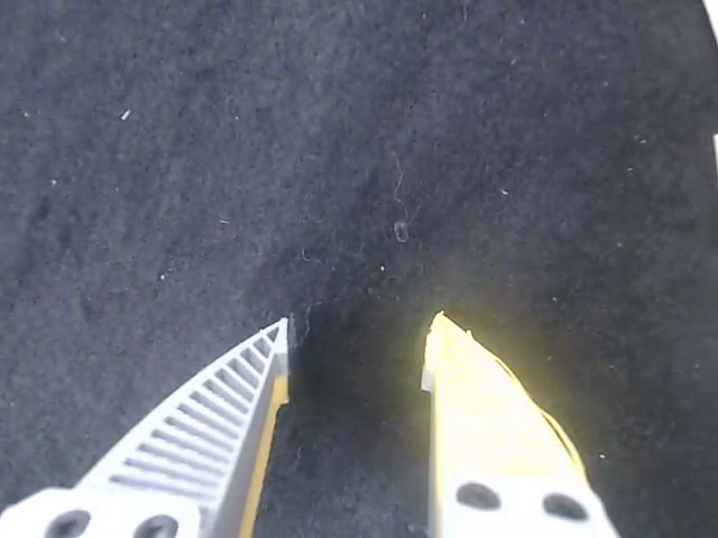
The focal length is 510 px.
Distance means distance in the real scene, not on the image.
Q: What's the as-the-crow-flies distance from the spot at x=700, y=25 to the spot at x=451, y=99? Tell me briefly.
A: Just about 6.9 centimeters.
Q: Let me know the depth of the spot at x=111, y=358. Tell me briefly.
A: Somewhere near 14.8 centimeters.
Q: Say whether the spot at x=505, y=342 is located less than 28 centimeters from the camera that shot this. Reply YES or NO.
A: YES
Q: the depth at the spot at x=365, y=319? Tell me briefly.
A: About 14.1 centimeters.
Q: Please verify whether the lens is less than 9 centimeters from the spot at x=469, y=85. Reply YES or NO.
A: NO
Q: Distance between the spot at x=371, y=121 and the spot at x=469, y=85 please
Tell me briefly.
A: 2.9 centimeters
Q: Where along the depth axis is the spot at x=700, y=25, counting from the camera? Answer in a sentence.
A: That's 13.5 centimeters.
